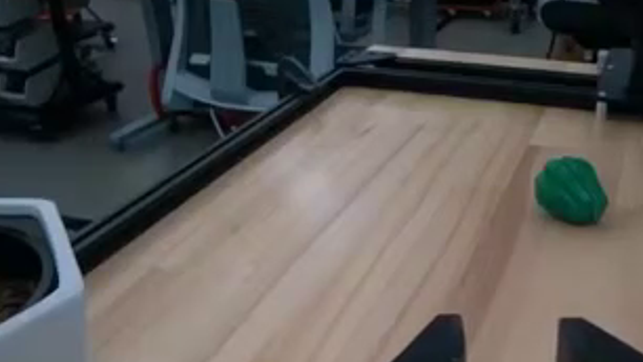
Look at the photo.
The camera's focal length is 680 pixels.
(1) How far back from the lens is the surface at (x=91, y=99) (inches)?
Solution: about 133.6 in
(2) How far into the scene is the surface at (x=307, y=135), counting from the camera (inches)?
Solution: about 28.2 in
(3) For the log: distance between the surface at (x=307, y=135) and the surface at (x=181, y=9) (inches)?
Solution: about 52.5 in
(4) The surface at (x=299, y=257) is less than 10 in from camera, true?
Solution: no
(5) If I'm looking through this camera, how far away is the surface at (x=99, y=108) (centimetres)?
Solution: about 348.0 cm
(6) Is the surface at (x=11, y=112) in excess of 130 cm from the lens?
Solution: yes
